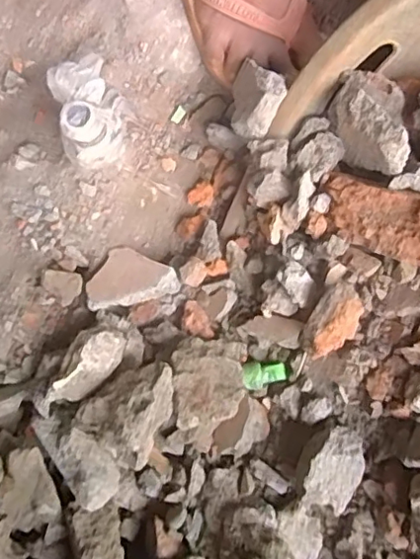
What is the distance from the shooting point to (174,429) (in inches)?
17.50

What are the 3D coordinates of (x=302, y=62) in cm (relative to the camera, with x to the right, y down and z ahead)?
(8.3, -19.6, 49.3)

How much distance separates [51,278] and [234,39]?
0.827 feet

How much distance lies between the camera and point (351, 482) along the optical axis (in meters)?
0.414

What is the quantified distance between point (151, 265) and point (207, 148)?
0.394 ft

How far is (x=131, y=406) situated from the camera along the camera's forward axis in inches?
16.13

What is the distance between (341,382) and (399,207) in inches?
5.46

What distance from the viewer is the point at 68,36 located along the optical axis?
0.513m

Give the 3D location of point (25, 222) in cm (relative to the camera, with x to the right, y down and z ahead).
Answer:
(-14.9, -5.0, 47.9)

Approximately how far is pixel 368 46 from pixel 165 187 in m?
0.199

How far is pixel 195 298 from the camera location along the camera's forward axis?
1.570ft

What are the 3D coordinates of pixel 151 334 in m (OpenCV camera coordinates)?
(-0.045, 0.040, 0.469)

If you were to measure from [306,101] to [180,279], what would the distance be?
172 millimetres

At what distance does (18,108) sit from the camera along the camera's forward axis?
1.646ft

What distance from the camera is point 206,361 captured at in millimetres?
441

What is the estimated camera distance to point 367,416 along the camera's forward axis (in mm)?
433

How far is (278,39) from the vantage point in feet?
1.586

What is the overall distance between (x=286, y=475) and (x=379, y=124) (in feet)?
0.871
